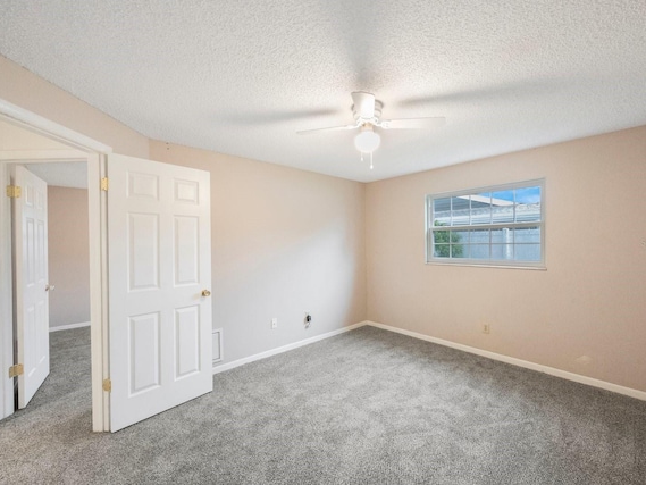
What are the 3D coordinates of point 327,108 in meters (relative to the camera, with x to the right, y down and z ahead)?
(0.03, -0.95, 2.02)

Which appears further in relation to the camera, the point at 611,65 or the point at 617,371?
the point at 617,371

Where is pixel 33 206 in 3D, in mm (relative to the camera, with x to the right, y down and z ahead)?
(-2669, -336, 2616)

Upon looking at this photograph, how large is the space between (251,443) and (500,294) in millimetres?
2873

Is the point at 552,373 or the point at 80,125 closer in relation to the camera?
the point at 80,125

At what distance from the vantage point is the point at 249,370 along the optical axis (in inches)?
118

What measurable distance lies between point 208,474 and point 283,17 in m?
2.37

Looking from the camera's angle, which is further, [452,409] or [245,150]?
[245,150]

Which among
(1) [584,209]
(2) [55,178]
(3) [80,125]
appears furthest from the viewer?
(2) [55,178]

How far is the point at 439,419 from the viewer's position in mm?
2156

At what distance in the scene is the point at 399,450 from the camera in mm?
1846

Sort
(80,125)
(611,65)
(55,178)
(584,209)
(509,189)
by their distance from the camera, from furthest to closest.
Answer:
(55,178) > (509,189) > (584,209) > (80,125) > (611,65)

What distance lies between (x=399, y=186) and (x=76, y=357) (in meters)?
4.61

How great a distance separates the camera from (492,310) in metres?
3.26

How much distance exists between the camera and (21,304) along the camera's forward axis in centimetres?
232

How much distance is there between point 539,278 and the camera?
2.93m

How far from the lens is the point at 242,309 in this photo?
10.5ft

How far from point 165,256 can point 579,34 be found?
283 centimetres

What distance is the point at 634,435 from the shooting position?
1.95m

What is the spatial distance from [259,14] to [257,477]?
232 cm

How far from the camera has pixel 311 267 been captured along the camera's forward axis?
387 cm

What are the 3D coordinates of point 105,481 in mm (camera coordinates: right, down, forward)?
(-1229, 1344, 1605)

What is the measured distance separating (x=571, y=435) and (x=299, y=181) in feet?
11.2
